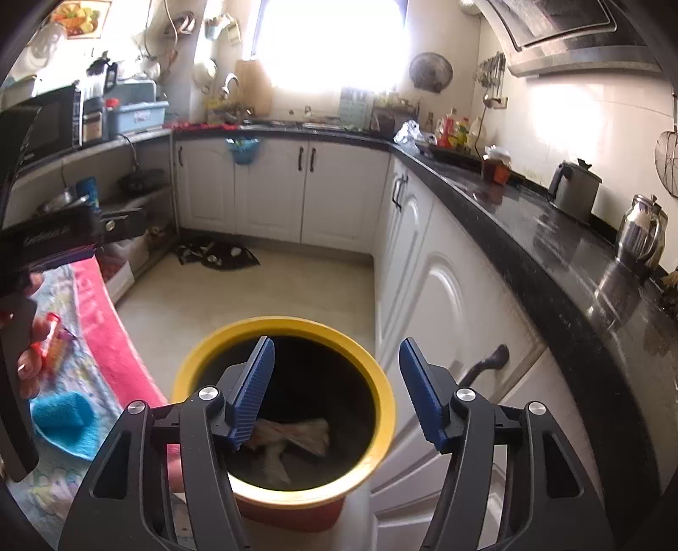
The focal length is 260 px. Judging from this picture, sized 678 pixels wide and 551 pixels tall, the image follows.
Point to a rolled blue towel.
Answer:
[58, 413]

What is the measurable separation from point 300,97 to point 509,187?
1.555 m

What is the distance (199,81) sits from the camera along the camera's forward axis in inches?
48.51

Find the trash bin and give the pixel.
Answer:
(185, 372)

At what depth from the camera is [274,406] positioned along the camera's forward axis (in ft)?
1.398

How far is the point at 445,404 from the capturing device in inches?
2.76

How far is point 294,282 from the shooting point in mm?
1337

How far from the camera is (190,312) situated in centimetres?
104.2

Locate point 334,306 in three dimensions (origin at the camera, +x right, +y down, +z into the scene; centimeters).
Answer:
(-1.0, 13.2, 122.1)

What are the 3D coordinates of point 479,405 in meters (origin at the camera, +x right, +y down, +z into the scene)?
(0.044, 0.039, 0.065)

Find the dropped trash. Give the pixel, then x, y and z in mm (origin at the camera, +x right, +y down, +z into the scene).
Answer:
[292, 437], at (-80, 287, 402)

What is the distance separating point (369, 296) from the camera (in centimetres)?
130.5

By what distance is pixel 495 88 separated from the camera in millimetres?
990

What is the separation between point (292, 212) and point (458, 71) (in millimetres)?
1512

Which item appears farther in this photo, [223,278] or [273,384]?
[223,278]

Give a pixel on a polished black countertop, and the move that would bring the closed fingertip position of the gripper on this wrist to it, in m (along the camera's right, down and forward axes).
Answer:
[551, 258], offset (0.155, -0.051, 0.012)

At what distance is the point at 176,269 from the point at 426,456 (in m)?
1.467

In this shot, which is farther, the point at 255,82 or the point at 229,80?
the point at 255,82

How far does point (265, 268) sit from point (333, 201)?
0.521 meters

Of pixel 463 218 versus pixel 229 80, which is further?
pixel 229 80

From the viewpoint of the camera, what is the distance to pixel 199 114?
1.424 metres
